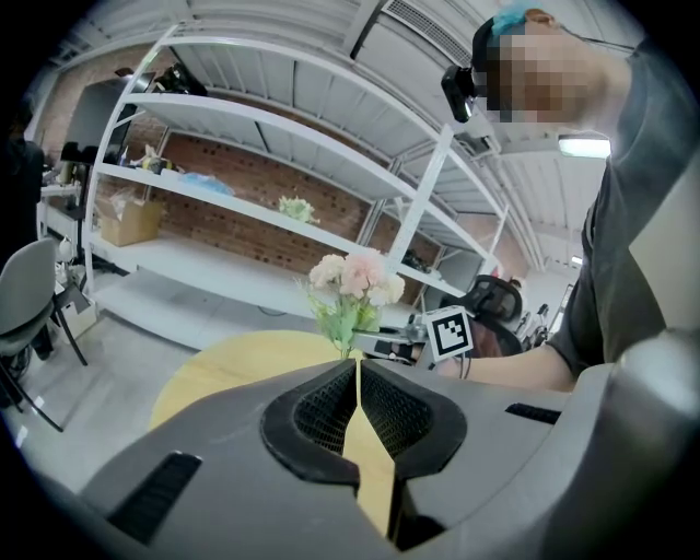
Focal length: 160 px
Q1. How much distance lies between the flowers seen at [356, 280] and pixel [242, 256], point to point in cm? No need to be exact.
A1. Just about 136 centimeters.

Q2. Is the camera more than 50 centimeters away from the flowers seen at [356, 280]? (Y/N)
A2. N

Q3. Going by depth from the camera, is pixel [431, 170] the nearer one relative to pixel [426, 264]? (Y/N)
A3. Y

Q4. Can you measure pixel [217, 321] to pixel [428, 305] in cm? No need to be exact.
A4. approx 201 centimeters

